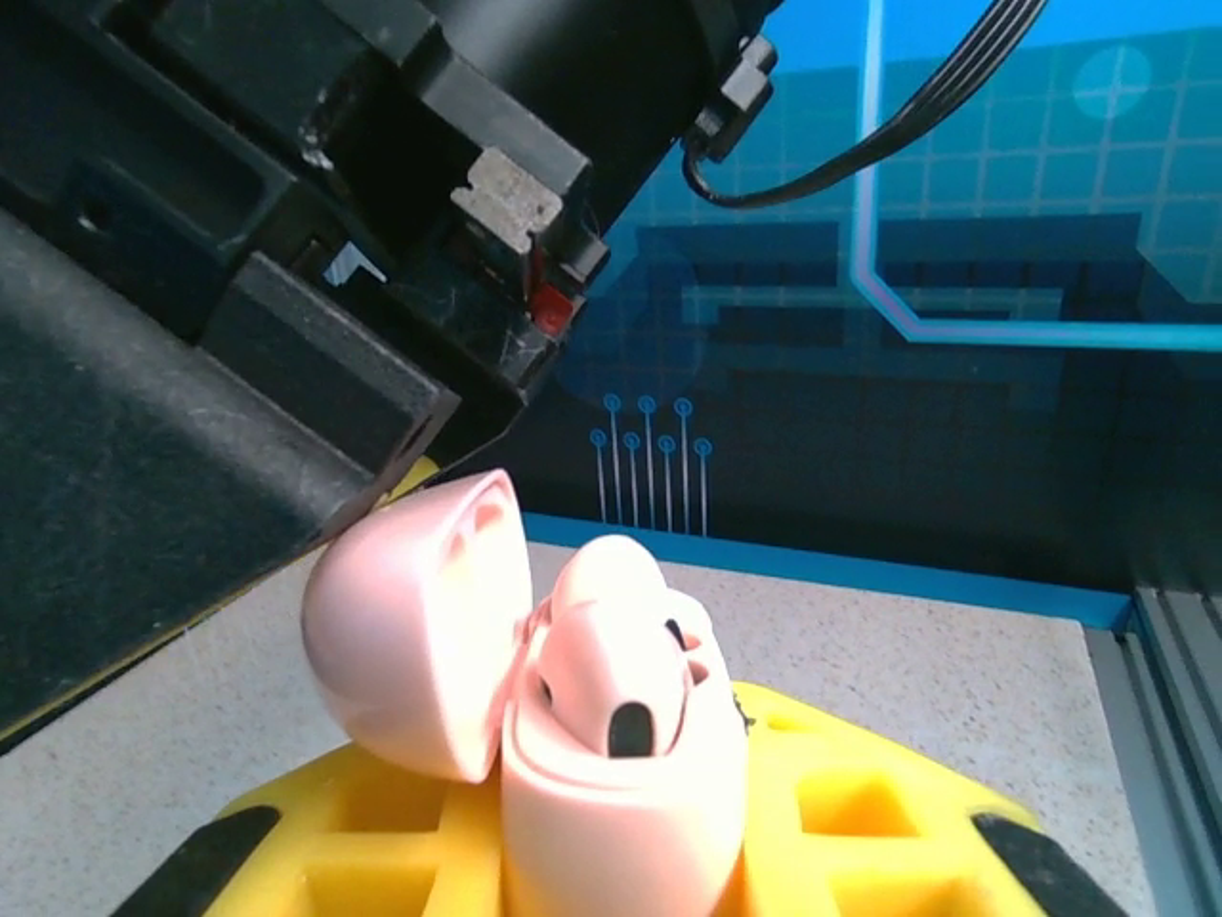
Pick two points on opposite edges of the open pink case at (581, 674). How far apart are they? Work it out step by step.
Actual span ≈ 2.3 cm
Opposite edges: (465, 780), (672, 591)
Apparent span = √((672 - 465)² + (780 - 591)²) = 280 px
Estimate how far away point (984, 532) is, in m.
0.629
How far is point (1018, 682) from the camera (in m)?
0.506
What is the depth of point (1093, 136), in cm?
49.8
